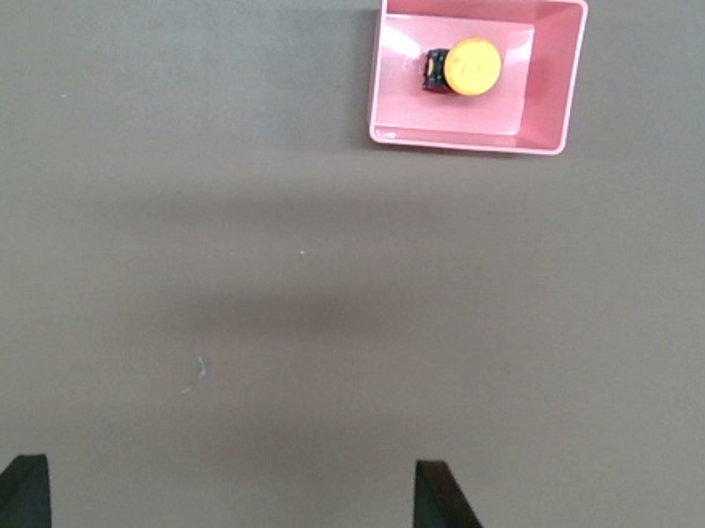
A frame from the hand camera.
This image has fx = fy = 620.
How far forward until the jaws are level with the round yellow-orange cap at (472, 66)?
I'd say 28.4 centimetres.

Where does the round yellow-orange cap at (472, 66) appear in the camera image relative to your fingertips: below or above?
The round yellow-orange cap at (472, 66) appears above the fingertips in the camera image.

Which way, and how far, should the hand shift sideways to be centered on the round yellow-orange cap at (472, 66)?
From here, 14.8 centimetres to the right.

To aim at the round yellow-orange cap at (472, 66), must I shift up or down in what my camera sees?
Up.

